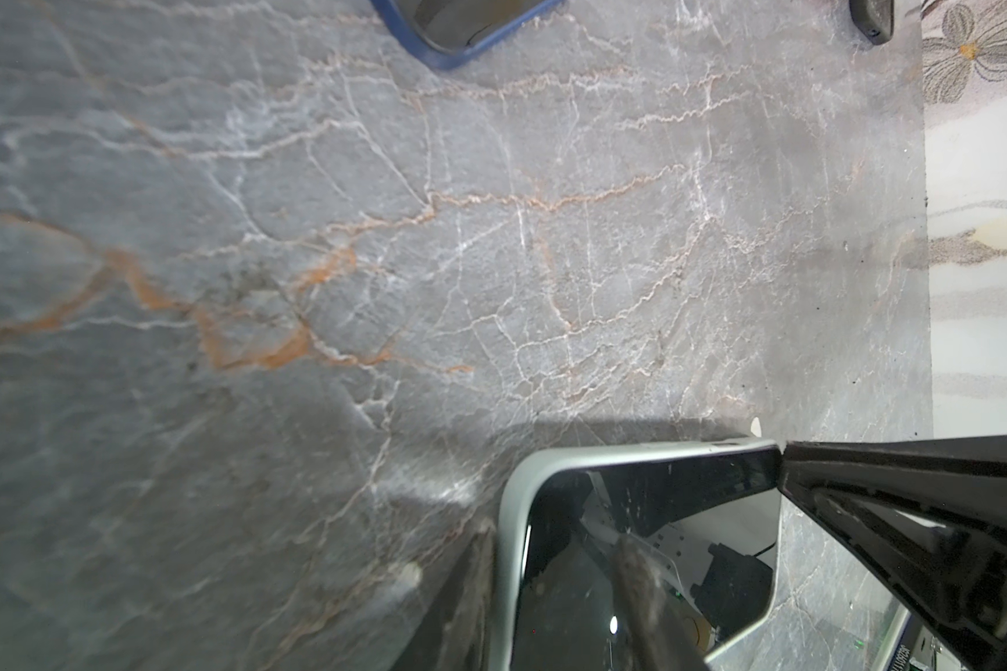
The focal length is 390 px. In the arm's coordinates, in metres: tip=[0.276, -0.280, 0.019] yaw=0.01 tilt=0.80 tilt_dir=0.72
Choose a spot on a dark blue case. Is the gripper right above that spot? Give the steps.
Dark blue case: at (443, 61)
Where the gripper would land: (534, 547)
Gap right in the image ≈ -0.022 m
Gap up in the image ≈ 0.109 m
Image right, in the arm's axes = (cos(yaw), sin(yaw)) = (cos(0.01), sin(0.01)) = (1.000, 0.010)
Image up, in the arm's axes = (-sin(yaw), cos(yaw)) = (-0.010, 1.000)
Move = gap right · image right + gap up · image up = -0.022 · (1.000, 0.010) + 0.109 · (-0.010, 1.000) = (-0.023, 0.109) m
Target = tip + move = (0.276, -0.280) + (-0.023, 0.109) = (0.253, -0.171) m
Length of the move = √((-0.023)² + 0.109²) = 0.111 m
Lined up (within 0.02 m)? 0.111 ≥ 0.02, so no
